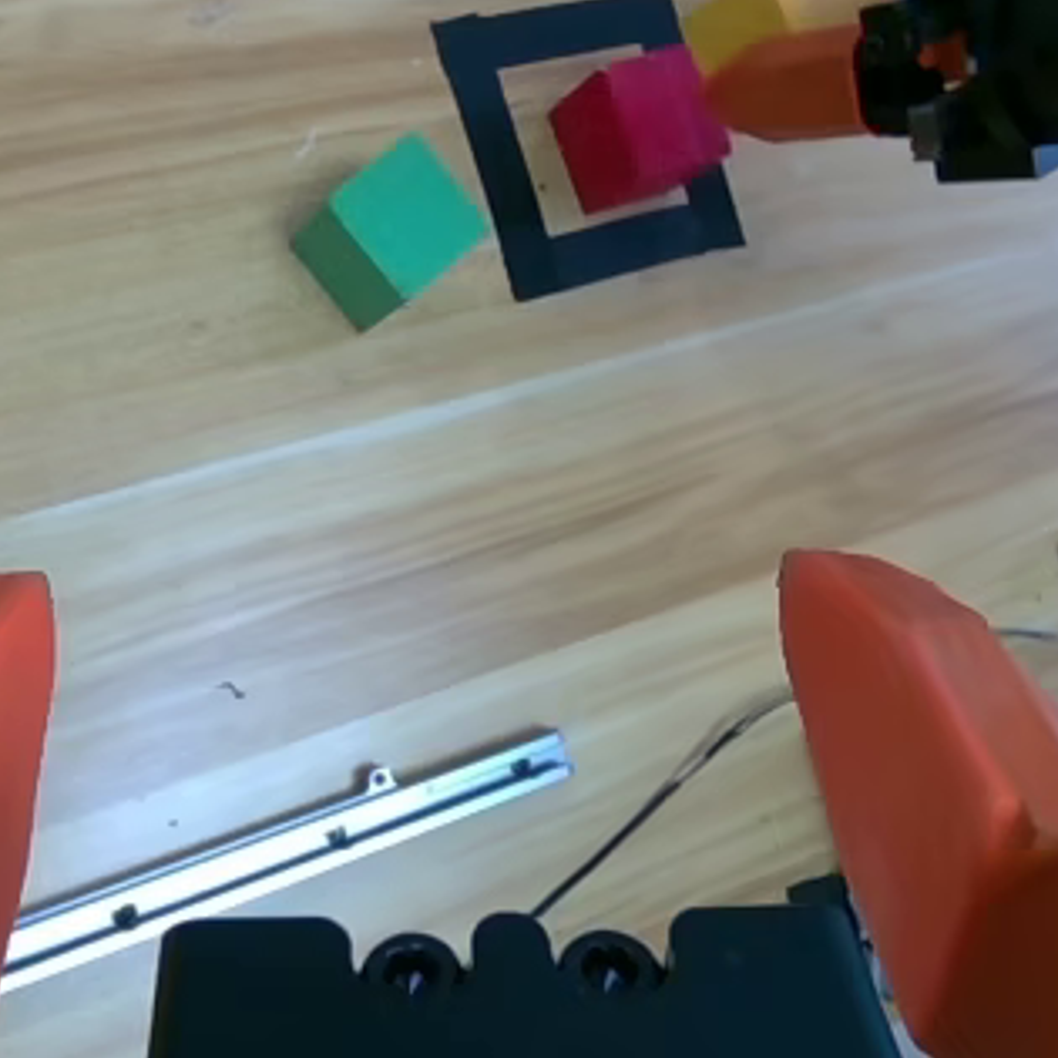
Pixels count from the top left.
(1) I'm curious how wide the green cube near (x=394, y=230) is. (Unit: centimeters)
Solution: Maybe 5.5cm.
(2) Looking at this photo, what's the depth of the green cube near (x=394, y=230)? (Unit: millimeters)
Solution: I'd estimate 405mm.
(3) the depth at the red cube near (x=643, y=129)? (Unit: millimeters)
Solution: 435mm.
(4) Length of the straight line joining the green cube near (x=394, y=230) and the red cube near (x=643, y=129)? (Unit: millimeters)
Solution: Looks like 98mm.
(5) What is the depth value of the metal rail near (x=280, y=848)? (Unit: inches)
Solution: Roughly 15.9in.
